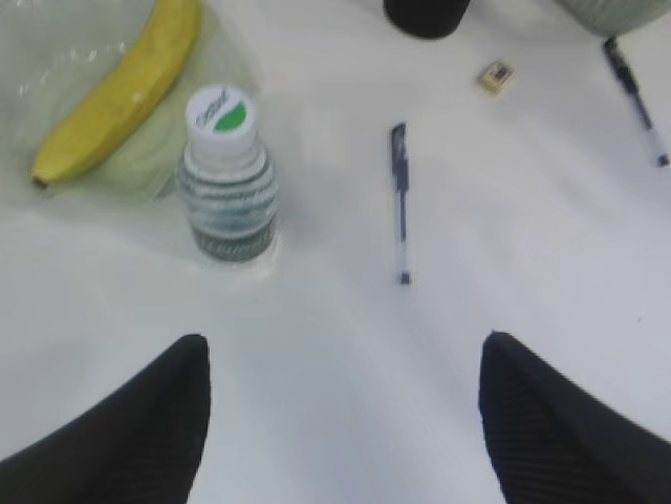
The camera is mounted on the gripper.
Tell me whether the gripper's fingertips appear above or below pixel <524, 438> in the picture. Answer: above
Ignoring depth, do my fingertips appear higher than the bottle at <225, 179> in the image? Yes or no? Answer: no
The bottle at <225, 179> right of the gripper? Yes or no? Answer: no
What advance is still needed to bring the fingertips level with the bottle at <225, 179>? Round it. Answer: 6 in
